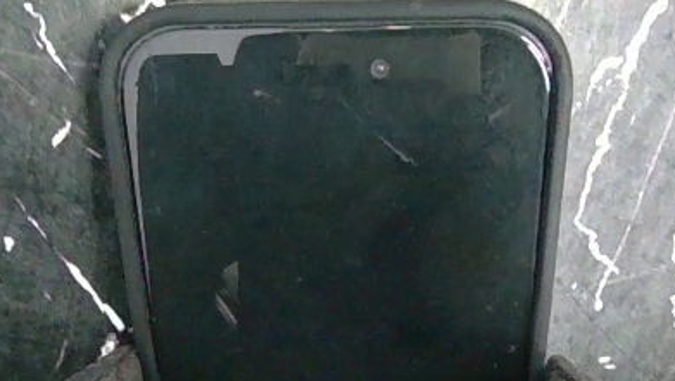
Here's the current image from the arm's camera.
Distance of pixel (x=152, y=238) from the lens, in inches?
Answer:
Roughly 5.1 in.
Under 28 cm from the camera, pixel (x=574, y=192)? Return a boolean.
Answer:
True
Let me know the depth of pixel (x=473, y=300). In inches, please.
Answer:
Maybe 5.3 in.
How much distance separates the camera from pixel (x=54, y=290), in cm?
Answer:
13.8 cm or so.
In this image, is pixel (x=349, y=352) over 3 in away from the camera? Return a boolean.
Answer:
True
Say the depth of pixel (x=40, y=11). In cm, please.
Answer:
Approximately 12.4 cm.
